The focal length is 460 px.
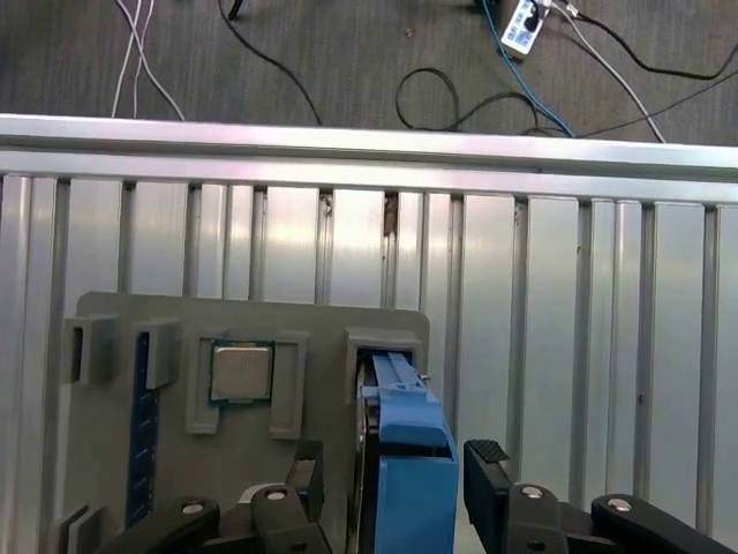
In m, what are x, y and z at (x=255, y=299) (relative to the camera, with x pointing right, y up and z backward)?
(-0.068, -0.011, -0.279)

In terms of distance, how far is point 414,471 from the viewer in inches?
4.62

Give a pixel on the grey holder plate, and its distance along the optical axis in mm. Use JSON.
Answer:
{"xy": [117, 317], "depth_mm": 265}

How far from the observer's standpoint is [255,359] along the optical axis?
0.260 meters

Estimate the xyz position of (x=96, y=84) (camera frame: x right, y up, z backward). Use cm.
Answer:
(-67.2, 49.1, -112.7)

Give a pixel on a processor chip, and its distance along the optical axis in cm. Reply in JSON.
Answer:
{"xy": [243, 372], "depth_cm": 25.8}

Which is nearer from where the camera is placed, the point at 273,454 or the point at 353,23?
the point at 273,454

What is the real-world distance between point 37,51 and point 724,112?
5.719ft

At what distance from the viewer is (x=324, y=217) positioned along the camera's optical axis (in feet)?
0.938

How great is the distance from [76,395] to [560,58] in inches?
49.83

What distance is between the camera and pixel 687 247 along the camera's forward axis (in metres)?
0.283

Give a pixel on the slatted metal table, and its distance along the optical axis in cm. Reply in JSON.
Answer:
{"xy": [577, 347], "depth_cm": 28.3}

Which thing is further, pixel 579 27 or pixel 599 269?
pixel 579 27

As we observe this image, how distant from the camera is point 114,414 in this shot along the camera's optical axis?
26.4cm

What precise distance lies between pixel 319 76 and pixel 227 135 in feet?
3.127

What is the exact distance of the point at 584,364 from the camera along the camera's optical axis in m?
0.283

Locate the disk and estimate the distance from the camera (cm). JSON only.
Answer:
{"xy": [406, 431], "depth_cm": 12.3}

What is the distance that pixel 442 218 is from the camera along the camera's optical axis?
0.921ft

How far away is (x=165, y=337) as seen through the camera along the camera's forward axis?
252mm

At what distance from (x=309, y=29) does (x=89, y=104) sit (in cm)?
57.9
